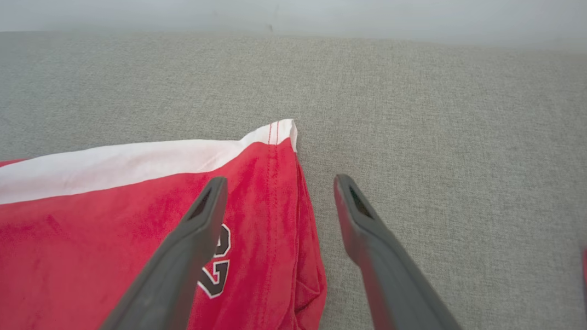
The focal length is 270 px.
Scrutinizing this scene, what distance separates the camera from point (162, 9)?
45.0 centimetres

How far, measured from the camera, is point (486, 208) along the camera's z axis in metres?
0.17

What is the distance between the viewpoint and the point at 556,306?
0.14 m

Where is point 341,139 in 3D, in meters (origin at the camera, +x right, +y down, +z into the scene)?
(0.037, -0.019, 0.204)

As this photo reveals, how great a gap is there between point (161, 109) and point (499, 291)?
0.28 meters

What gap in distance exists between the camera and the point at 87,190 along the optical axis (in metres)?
0.18

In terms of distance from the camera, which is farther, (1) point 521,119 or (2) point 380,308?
(1) point 521,119

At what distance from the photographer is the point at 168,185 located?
7.20 inches

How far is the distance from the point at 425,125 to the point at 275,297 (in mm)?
164

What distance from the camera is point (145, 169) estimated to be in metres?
0.19

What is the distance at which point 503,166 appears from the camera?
0.600ft

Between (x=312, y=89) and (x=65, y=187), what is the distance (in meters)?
0.20

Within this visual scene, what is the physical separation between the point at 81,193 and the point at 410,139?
0.24m

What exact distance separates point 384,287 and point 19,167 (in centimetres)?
25.3

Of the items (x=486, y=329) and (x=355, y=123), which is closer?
(x=486, y=329)

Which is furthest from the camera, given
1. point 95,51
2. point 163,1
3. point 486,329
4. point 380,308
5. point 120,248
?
point 163,1

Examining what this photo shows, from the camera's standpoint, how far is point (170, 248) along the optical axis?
2.84 inches

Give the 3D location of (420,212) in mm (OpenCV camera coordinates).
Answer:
(82, 30, 171)

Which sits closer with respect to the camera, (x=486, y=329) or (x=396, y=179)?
(x=486, y=329)

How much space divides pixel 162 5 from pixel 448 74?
45.0cm

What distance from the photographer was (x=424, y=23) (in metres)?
0.39

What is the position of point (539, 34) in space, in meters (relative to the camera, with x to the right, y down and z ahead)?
(0.337, -0.180, 0.360)

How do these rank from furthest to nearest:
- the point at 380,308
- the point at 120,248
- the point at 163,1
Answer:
the point at 163,1, the point at 120,248, the point at 380,308
